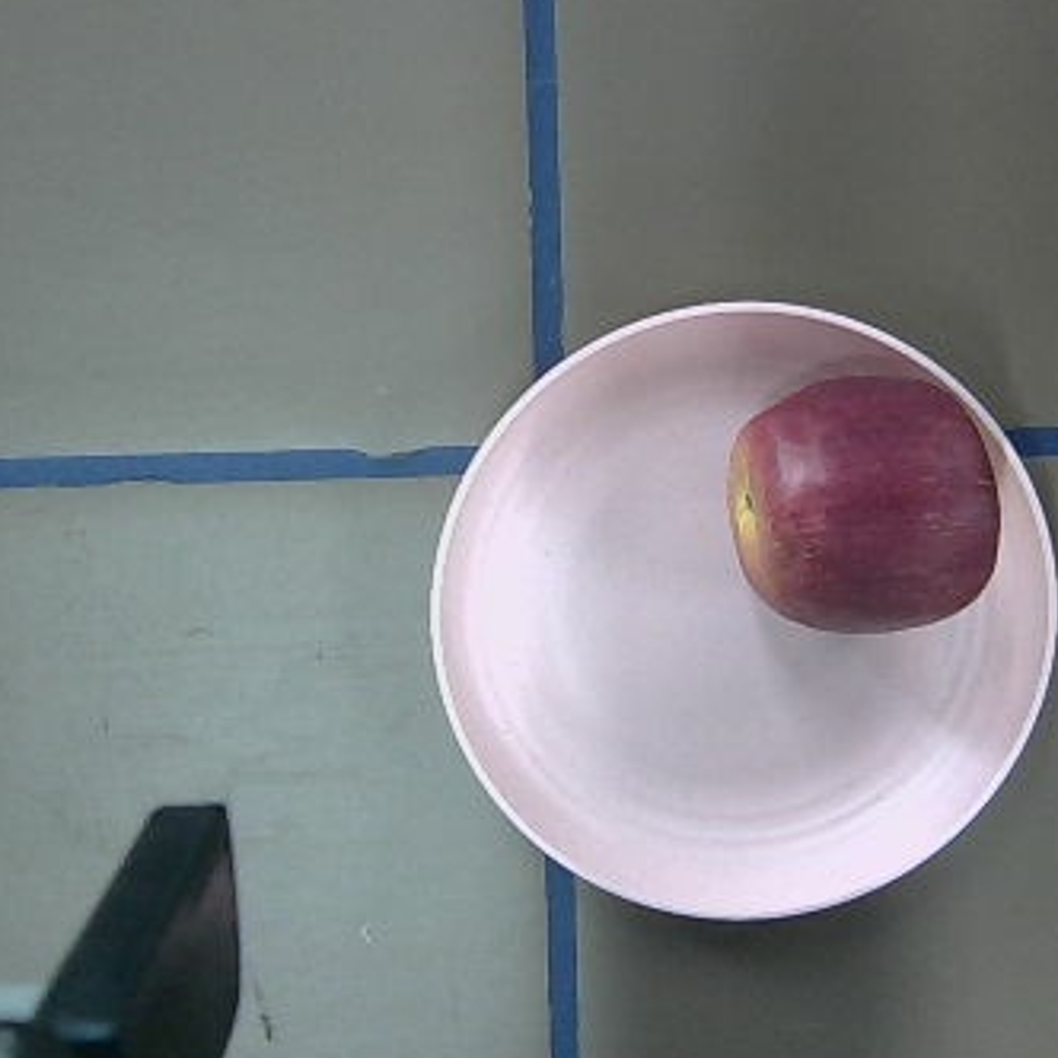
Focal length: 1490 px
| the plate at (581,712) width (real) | 19.7 centimetres |
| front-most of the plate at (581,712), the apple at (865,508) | the apple |
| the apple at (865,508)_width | 7.7 centimetres |
